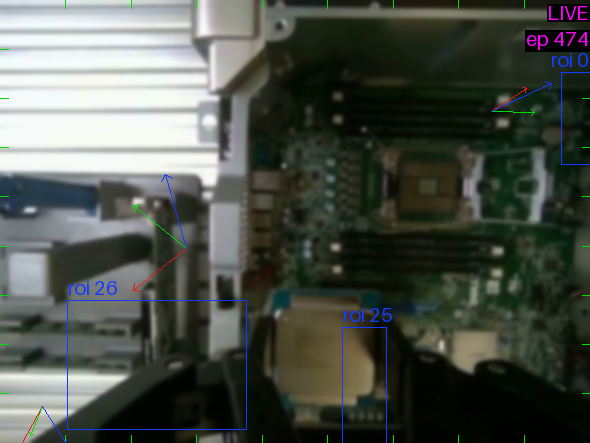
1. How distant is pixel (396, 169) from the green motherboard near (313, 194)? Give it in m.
0.082
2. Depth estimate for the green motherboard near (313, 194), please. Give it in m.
0.349
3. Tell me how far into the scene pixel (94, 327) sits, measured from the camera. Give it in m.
0.362
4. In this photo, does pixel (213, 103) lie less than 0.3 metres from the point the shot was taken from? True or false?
True
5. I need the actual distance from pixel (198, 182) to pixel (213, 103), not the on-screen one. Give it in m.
0.168
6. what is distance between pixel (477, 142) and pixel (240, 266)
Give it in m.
0.264
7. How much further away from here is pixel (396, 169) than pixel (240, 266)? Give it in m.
0.137
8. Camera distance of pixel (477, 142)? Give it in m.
0.341
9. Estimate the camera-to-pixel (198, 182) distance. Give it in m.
0.370
